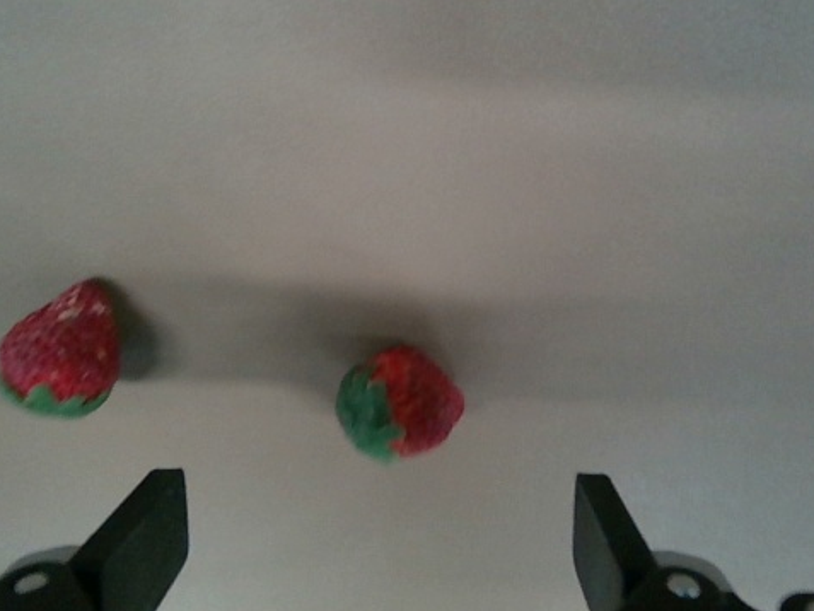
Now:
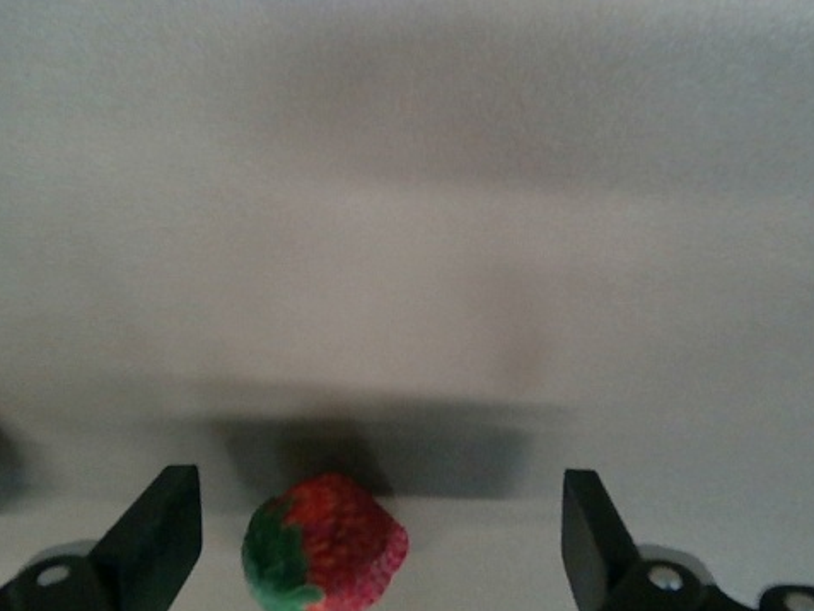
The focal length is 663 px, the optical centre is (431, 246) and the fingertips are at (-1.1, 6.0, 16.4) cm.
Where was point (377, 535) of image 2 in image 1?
[442, 392]
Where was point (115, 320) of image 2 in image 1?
[231, 224]
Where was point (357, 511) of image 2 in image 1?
[426, 373]
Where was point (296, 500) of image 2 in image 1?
[378, 365]
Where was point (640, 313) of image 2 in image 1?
[656, 214]
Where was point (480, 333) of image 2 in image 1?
[523, 232]
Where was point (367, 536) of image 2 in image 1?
[435, 392]
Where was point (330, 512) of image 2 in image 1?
[406, 373]
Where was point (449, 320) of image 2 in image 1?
[498, 219]
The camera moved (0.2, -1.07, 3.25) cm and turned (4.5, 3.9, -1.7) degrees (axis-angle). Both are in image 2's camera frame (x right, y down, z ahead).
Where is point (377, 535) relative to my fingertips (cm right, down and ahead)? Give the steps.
In image 1: (442, 392)
Lens distortion: small
With the camera's turn undone = (442, 392) rotated by (-4.5, -3.9, 1.7) degrees = (391, 448)
Shift in y = 448 − 535 = -87 px
Pixels from centre = 448 − 246 = 202 px
Depth = (focal length × move down − pixels from centre × move ahead) / shift = (663 × (-1.07) − 202 × 3.25) / (-87) = (-709.41 − 656.5) / (-87) = -1365.91 / (-87) = 15.7 cm
Right of the camera = (x − centre x) × depth / focal length = (377 − 431) × 15.7 / 663 = -1.3 cm
Down from the camera = (y − centre y) × depth / focal length = (535 − 246) × 15.7 / 663 = 6.8 cm
From the fingertips = (right, down, depth) − fingertips = (-1.3, 6.8, 15.7) − (-1.1, 6.0, 16.4) = (-0.2, 0.8, -0.7) cm
Is that point where the fingertips would close? yes
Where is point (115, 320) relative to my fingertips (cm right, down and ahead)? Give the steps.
In image 1: (231, 224)
Lens distortion: small
With the camera's turn undone = (231, 224) rotated by (-4.5, -3.9, 1.7) degrees = (181, 269)
Shift in x = 181 − 115 = 66 px
Pixels from centre = 181 − 431 = -250 px
Depth = (focal length × move right − pixels from centre × move ahead) / shift = (663 × 0.2 − (-250) × 3.25) / 66 = (132.6 − (-812.5)) / 66 = 945.1 / 66 = 14.3 cm
Right of the camera = (x − centre x) × depth / focal length = (115 − 431) × 14.3 / 663 = -6.8 cm
Down from the camera = (y − centre y) × depth / focal length = (320 − 246) × 14.3 / 663 = 1.6 cm
From the fingertips = (right, down, depth) − fingertips = (-6.8, 1.6, 14.3) − (-1.1, 6.0, 16.4) = (-5.7, -4.4, -2.1) cm
Is that point where the fingertips would close? no
